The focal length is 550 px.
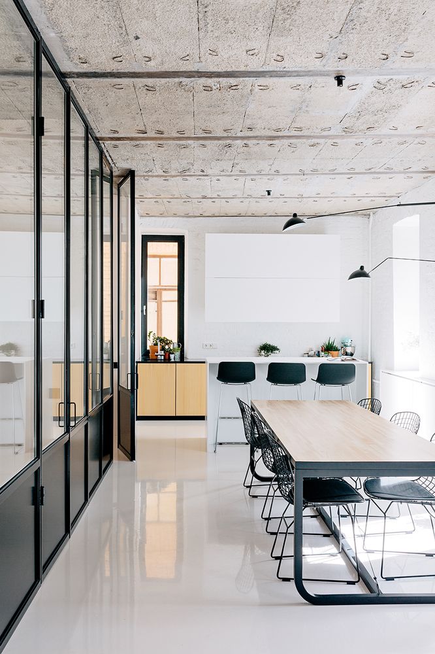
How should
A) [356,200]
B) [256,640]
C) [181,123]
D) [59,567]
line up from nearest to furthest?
1. [256,640]
2. [59,567]
3. [181,123]
4. [356,200]

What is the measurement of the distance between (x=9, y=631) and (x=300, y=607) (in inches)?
58.5

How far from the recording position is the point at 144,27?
3090mm

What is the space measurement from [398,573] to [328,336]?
5.47 meters

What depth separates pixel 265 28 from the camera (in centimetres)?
310

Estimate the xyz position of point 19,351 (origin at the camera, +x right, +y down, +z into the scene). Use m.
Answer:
(-1.01, 0.12, 2.78)

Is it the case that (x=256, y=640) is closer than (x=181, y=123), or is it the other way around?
(x=256, y=640)

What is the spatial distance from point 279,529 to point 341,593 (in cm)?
68

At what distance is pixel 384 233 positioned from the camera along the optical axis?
25.8ft

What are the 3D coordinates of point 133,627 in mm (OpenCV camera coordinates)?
(-420, 1502, 2732)

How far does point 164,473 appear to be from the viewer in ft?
18.2

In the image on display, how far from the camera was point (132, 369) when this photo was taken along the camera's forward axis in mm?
6016

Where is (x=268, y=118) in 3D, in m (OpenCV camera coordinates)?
(0.42, -1.71, 4.49)

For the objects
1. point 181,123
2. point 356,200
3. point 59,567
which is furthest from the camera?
point 356,200

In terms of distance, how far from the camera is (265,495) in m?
4.91

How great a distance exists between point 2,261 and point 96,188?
2.69 meters

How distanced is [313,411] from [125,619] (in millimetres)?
2555

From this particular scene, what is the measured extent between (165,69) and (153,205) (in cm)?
419

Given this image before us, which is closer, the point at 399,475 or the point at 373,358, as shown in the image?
the point at 399,475

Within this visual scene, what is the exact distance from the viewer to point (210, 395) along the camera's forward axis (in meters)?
7.05

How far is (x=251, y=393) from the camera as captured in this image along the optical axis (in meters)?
7.18

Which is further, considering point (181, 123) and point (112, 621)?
point (181, 123)

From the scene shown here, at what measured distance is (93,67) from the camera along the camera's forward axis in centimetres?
358
